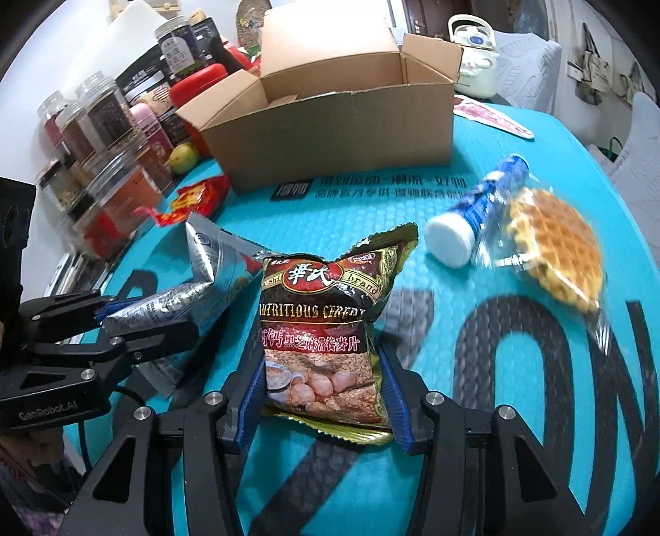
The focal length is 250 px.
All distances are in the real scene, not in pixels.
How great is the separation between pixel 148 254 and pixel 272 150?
0.185m

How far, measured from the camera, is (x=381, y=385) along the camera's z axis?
0.093 m

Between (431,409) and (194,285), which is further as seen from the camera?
(194,285)

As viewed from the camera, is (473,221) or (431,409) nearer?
(431,409)

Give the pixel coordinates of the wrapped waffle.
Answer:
(553, 247)

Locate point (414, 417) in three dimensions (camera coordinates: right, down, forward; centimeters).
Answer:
(2.8, 4.2, 6.7)

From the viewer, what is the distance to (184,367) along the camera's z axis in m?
0.142

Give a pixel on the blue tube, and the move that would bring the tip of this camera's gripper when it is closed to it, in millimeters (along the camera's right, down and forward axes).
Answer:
(478, 210), offset (93, -80, 1)

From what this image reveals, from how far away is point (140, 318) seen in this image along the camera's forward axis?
0.109m

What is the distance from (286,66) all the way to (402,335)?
16.81 inches

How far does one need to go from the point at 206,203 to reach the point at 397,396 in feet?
0.760

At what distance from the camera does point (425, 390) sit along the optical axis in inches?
3.13

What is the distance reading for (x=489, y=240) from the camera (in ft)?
0.410

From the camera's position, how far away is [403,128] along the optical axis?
18.0 centimetres

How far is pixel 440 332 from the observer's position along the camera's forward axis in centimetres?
12.5

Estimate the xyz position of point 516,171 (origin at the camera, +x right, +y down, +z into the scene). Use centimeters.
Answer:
(15.3, -8.7, 14.5)

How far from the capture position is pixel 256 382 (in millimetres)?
87

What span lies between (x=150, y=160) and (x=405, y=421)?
42.2 cm

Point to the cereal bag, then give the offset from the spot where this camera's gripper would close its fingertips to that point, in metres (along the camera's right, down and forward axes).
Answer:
(325, 325), offset (-0.001, -0.020, -0.034)

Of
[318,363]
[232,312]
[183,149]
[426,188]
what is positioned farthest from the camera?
[183,149]
